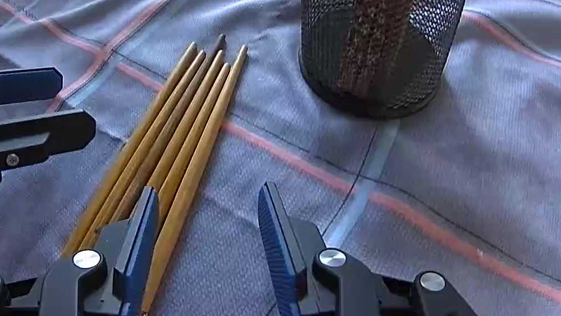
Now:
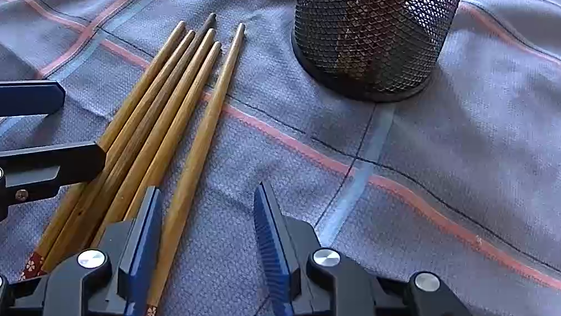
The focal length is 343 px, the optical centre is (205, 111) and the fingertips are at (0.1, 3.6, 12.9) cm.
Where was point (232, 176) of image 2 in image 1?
[239, 195]
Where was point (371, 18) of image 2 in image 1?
[374, 36]
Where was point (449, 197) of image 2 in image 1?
[451, 213]
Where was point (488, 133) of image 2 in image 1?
[493, 145]
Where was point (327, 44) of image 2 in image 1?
[330, 63]
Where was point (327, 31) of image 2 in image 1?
[330, 51]
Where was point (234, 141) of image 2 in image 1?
[242, 161]
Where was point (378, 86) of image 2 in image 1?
[382, 103]
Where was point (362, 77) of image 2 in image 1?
[365, 96]
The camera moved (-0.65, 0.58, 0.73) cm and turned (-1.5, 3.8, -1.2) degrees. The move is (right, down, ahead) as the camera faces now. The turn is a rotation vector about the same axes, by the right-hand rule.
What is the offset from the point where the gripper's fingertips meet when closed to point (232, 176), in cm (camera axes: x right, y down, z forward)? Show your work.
In image 1: (239, 195)
Lens distortion: small
Corrected for the turn = (239, 195) rotated by (1.5, -3.8, 1.2) degrees = (214, 186)
Disparity in x = 214 - 232 = -18 px
Pixels from centre = 214 - 205 = 9 px
Depth = (focal length · move right - pixels from centre · move ahead) / disparity = (343 · (-0.65) - 9 · 0.73) / (-18) = (-222.95 - 6.57) / (-18) = -229.52 / (-18) = 12.8 cm
Right of the camera = (x - centre x) · depth / focal length = (232 - 205) · 12.8 / 343 = 1.0 cm
Down from the camera = (y - centre y) · depth / focal length = (176 - 111) · 12.8 / 343 = 2.4 cm
From the fingertips = (right, down, depth) - fingertips = (1.0, 2.4, 12.8) - (0.1, 3.6, 12.9) = (0.9, -1.2, -0.1) cm
Between the fingers? maybe
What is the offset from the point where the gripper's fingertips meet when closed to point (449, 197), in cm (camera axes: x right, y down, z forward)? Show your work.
In image 1: (451, 213)
Lens distortion: large, but it mostly cancels out here
Corrected for the turn = (451, 213) rotated by (1.5, -3.8, 1.2) degrees = (414, 204)
Disparity in x = 414 - 449 = -35 px
Pixels from centre = 414 - 205 = 209 px
Depth = (focal length · move right - pixels from centre · move ahead) / disparity = (343 · (-0.65) - 209 · 0.73) / (-35) = (-222.95 - 152.57) / (-35) = -375.52 / (-35) = 10.7 cm
Right of the camera ≈ 9.6 cm
Down from the camera ≈ 3.4 cm
From the fingertips = (right, down, depth) - fingertips = (9.6, 3.4, 10.7) - (0.1, 3.6, 12.9) = (9.5, -0.2, -2.2) cm
Between the fingers? no
